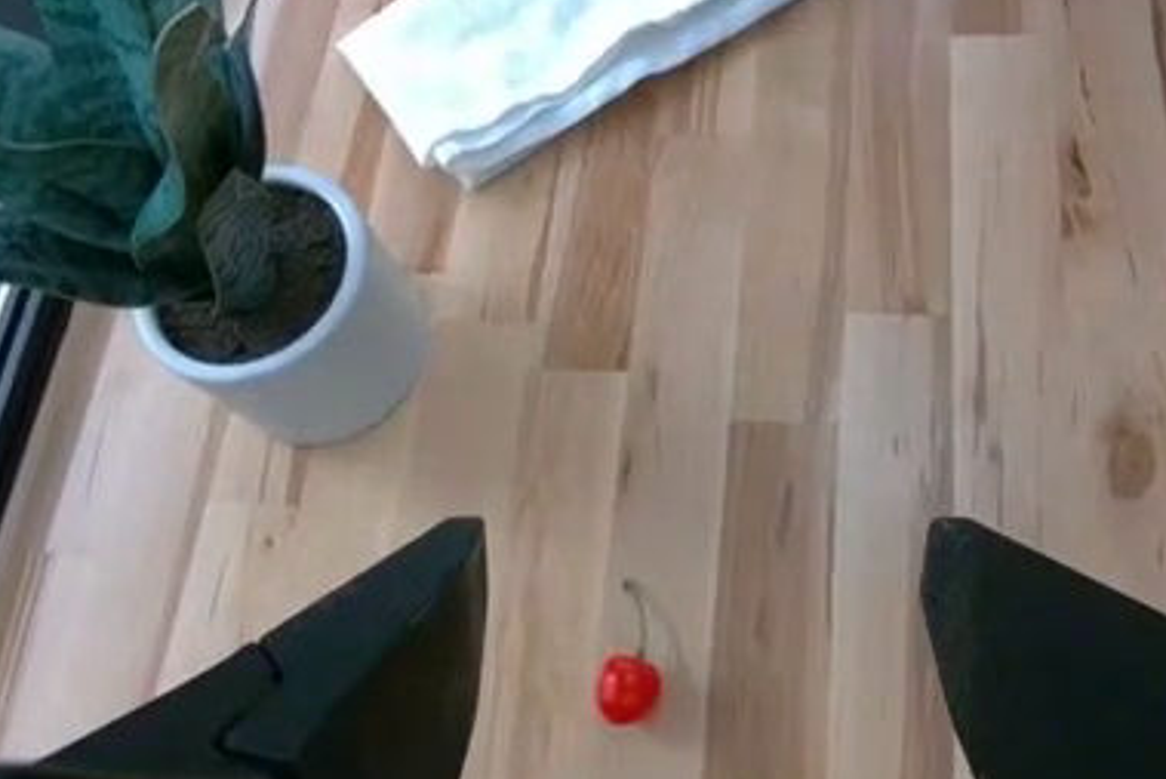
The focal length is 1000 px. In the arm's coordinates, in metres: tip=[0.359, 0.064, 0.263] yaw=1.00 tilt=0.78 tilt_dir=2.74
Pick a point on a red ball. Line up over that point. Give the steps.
Red ball: at (632, 678)
Going straight down, the gripper lands at: (791, 757)
Error right in the image ≈ -0.054 m
Error up in the image ≈ 0.026 m
Image right, in the arm's axes = (cos(yaw), sin(yaw)) = (cos(1.00), sin(1.00)) = (0.540, 0.841)
Image up, in the arm's axes = (-sin(yaw), cos(yaw)) = (-0.841, 0.540)
Move = error right * image right + error up * image up = -0.054 * (0.540, 0.841) + 0.026 * (-0.841, 0.540) = (-0.051, -0.031) m
Target = tip + move = (0.359, 0.064) + (-0.051, -0.031) = (0.308, 0.033) m
Length of the move = sqrt((-0.051)^2 + (-0.031)^2) = 0.060 m
Lined up already (within 0.02 m)? 0.060 >= 0.02, so no
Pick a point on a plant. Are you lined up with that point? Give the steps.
Plant: at (96, 124)
Going straight down, the gripper lands at: (791, 757)
Error right in the image ≈ -0.204 m
Error up in the image ≈ 0.180 m
Image right, in the arm's axes = (cos(yaw), sin(yaw)) = (cos(1.00), sin(1.00)) = (0.540, 0.841)
Image up, in the arm's axes = (-sin(yaw), cos(yaw)) = (-0.841, 0.540)
Move = error right * image right + error up * image up = -0.204 * (0.540, 0.841) + 0.180 * (-0.841, 0.540) = (-0.262, -0.074) m
Target = tip + move = (0.359, 0.064) + (-0.262, -0.074) = (0.097, -0.010) m
Length of the move = sqrt((-0.262)^2 + (-0.074)^2) = 0.272 m
Lined up (within 0.02 m)? 0.272 >= 0.02, so no
